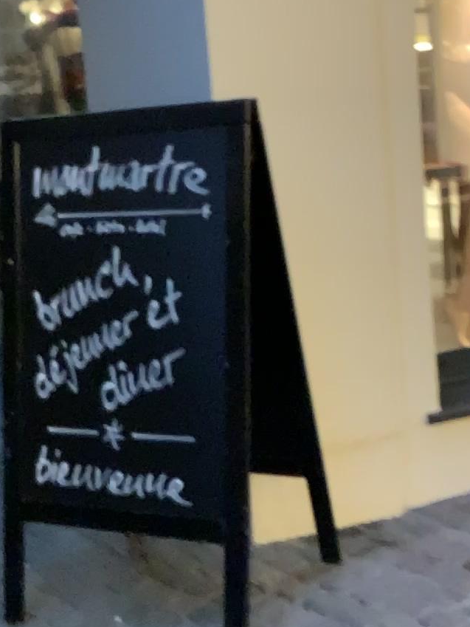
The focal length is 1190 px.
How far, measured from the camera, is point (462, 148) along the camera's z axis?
4152mm

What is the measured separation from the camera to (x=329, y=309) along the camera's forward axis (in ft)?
10.9

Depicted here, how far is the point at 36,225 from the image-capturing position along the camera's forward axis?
9.42 feet

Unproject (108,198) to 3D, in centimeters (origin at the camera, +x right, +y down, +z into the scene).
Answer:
(-30, -27, 277)

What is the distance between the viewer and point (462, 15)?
4.26m

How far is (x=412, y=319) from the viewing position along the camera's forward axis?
3.46 m

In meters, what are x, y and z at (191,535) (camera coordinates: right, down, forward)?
(-0.10, 0.51, 2.69)

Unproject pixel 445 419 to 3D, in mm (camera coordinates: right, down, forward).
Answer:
(632, 318, 3571)

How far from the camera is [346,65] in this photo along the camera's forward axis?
327cm

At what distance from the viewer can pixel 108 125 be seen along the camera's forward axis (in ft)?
9.11

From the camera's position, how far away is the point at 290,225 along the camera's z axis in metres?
3.23

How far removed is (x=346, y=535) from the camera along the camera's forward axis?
333 cm
